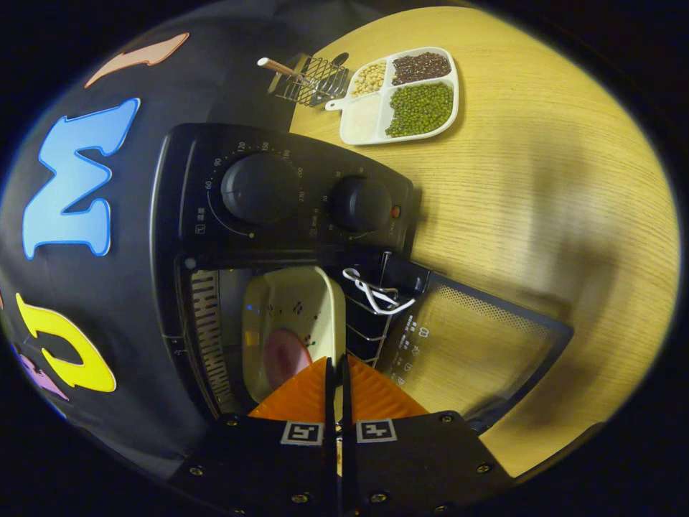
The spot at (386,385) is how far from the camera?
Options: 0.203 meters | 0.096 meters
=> 0.096 meters
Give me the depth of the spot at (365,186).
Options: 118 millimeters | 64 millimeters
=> 118 millimeters
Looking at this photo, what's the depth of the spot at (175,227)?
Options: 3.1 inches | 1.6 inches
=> 3.1 inches
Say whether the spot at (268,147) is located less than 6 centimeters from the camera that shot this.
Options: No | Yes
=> No
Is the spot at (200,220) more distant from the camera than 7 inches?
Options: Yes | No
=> No
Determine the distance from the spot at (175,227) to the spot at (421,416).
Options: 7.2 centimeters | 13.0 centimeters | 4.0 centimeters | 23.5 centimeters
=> 13.0 centimeters
